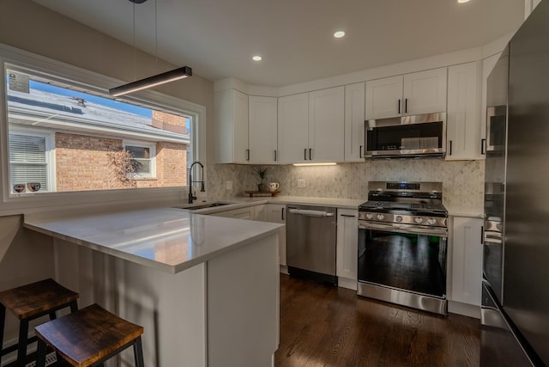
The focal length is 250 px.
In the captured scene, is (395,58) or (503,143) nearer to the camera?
(503,143)

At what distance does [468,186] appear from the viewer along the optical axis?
9.04ft

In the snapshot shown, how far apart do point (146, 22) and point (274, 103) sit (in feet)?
6.33

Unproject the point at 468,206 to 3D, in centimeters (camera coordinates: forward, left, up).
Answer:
(270, -212, -25)

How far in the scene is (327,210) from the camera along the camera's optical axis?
9.80 ft

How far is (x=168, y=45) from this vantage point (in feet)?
8.08

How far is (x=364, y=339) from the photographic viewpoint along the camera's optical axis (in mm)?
2016

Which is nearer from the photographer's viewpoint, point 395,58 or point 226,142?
point 395,58

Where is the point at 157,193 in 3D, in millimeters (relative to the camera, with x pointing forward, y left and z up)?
(2785, 1315, -116)

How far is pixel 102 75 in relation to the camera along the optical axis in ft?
7.34

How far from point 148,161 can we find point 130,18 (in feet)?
4.52

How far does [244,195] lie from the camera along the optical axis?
4.04 m

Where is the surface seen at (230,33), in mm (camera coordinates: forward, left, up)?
(2238, 399, 1355)

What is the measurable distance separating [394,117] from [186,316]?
2766 mm

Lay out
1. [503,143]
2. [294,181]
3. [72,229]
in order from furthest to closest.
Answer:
[294,181] > [72,229] > [503,143]

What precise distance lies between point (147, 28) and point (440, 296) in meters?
3.64

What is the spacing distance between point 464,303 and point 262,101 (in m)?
3.32

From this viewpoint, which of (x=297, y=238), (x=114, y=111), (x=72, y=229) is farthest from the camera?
(x=297, y=238)

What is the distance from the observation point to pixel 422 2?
5.98 feet

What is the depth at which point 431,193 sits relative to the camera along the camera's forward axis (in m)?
2.86

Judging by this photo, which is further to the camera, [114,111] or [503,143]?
[114,111]

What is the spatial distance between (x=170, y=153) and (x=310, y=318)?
7.95 ft

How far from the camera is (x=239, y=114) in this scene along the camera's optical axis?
3.45m
